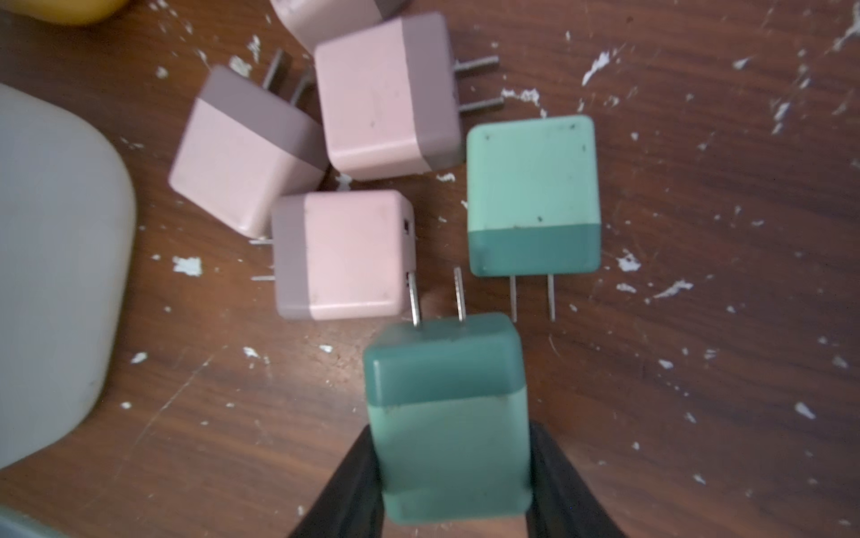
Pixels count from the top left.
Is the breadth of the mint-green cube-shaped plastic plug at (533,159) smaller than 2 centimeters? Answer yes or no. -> no
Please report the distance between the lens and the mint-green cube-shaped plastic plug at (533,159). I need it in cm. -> approximately 10.0 centimeters
